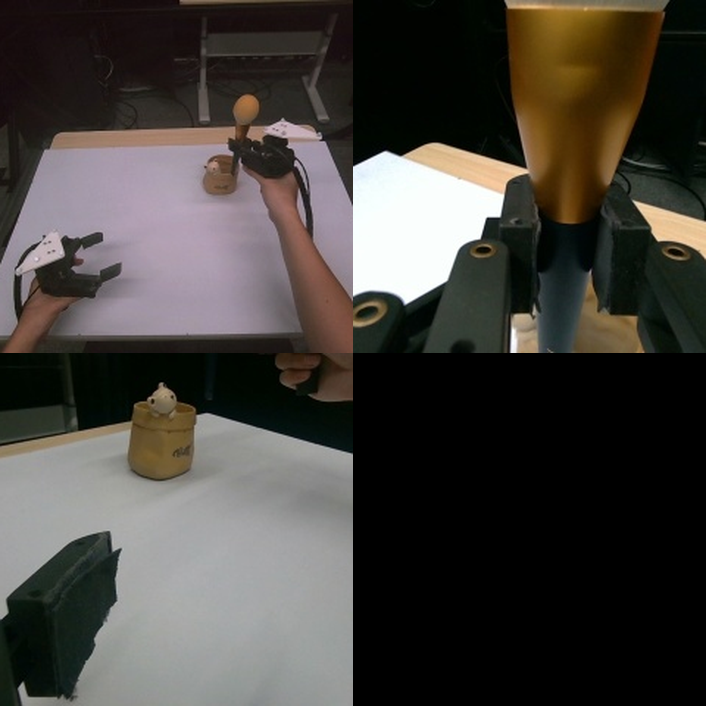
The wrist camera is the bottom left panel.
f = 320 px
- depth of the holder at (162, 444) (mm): 363
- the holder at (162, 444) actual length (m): 0.102
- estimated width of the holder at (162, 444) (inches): 2.8
